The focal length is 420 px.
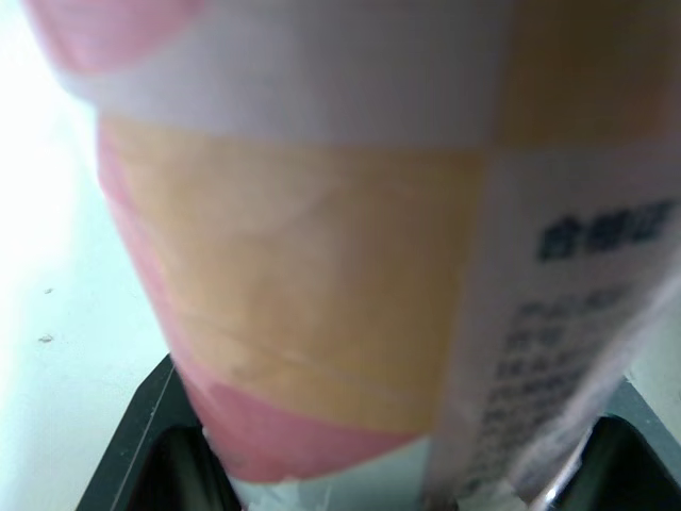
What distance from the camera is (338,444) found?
0.188 ft

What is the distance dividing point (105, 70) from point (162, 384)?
57 millimetres

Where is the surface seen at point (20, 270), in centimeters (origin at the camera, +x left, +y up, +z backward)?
(11.2, -0.5, -14.4)

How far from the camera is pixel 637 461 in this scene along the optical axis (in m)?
0.061

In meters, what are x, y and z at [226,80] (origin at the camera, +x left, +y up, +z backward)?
(0.015, 0.022, -0.053)

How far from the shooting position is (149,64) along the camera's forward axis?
0.200ft

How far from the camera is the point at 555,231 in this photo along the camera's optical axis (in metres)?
0.049

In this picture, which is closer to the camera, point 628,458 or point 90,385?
point 628,458

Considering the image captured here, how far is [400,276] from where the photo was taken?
0.163 feet

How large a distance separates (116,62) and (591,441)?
0.327ft

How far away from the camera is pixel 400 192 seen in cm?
4.8

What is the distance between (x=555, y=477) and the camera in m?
0.067

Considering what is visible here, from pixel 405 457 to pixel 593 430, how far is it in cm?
3.3

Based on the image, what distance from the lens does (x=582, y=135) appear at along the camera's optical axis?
1.82 inches

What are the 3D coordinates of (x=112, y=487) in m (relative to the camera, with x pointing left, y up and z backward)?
(0.032, -0.032, -0.057)

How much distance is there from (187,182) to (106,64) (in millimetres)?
36

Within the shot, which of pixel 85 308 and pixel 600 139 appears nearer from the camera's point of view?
pixel 600 139

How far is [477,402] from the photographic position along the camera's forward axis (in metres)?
0.055

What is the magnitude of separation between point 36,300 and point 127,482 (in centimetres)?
11.0

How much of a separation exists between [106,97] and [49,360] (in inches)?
3.66

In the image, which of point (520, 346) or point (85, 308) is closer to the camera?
point (520, 346)
